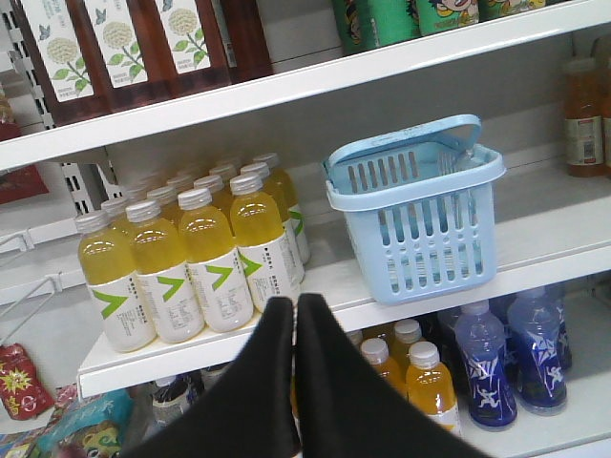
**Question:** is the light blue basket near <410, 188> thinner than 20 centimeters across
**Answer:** Yes

